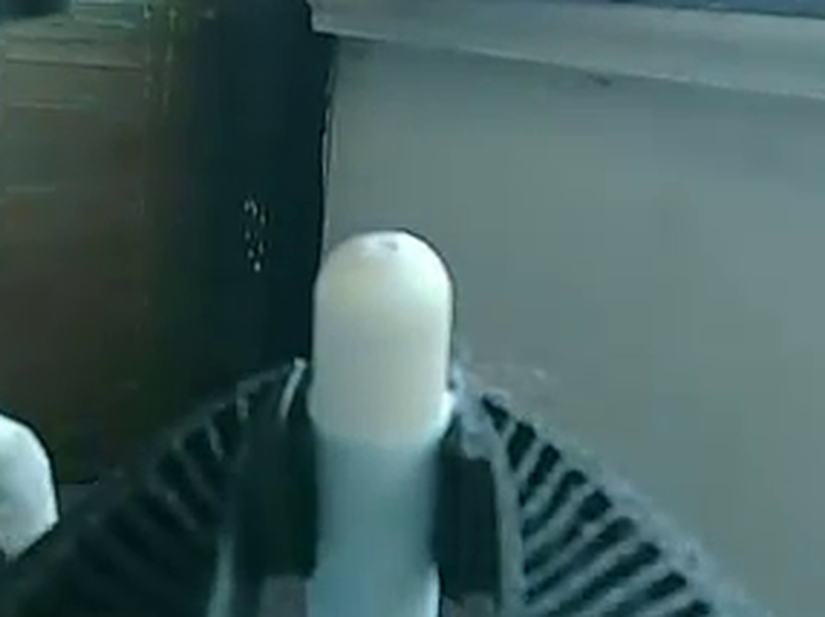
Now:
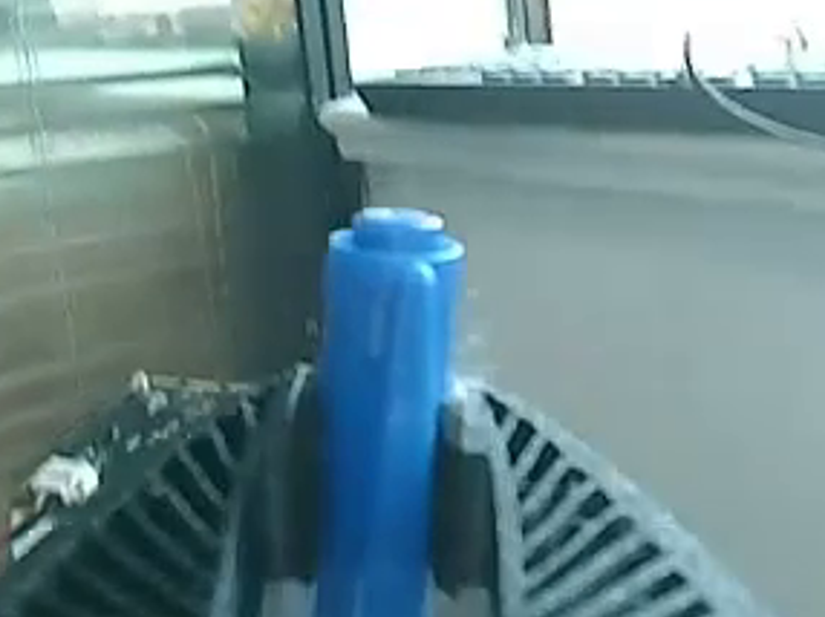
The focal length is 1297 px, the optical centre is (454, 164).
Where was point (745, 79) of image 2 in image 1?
out of view
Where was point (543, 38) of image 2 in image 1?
out of view
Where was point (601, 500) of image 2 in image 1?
on the gripper
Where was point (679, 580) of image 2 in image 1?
on the gripper
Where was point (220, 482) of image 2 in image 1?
on the gripper
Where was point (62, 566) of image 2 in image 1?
on the gripper
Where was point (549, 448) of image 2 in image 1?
on the gripper
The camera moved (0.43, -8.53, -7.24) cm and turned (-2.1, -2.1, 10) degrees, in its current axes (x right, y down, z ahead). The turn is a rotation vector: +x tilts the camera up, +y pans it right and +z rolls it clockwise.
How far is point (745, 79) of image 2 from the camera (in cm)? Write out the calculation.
In image 1: out of view, so can't triangulate
Depth by eye ≈ 54.1 cm
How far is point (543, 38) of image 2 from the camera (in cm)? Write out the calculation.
In image 1: out of view, so can't triangulate
Depth by eye ≈ 98.7 cm
